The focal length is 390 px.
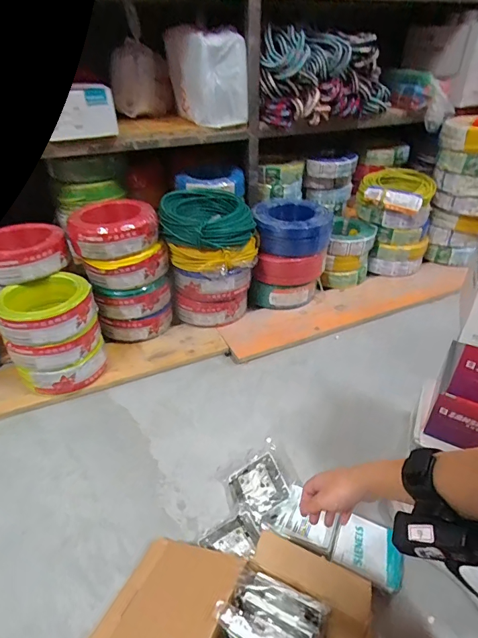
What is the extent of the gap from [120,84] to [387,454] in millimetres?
1100

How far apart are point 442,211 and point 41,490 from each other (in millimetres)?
1302

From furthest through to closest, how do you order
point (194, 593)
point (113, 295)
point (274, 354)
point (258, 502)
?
point (274, 354) → point (113, 295) → point (258, 502) → point (194, 593)

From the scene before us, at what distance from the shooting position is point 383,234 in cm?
121.1

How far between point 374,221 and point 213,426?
31.51 inches

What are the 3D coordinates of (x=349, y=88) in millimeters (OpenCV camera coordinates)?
(284, -592, 1008)

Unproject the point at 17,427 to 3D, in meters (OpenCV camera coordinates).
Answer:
(-0.439, 0.215, 0.778)

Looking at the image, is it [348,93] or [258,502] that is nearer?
[258,502]

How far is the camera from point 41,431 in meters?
0.77

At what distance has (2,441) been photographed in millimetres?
749

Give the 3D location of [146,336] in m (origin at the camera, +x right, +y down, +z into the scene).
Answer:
(-0.231, 0.043, 0.973)

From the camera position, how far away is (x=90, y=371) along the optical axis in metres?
0.84

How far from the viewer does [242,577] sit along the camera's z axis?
482 mm

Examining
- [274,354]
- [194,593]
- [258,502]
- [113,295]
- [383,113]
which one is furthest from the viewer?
[383,113]

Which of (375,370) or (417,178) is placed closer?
(375,370)

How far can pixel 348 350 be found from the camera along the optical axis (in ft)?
3.23

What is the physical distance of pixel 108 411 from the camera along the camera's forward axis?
32.75 inches

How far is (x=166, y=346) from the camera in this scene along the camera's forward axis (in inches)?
38.90

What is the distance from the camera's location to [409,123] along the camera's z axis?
117.2 centimetres

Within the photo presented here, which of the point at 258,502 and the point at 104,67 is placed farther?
the point at 104,67

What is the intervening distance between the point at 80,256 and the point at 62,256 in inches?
1.43

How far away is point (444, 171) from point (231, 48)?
0.70m

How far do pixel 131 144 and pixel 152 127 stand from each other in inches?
3.44
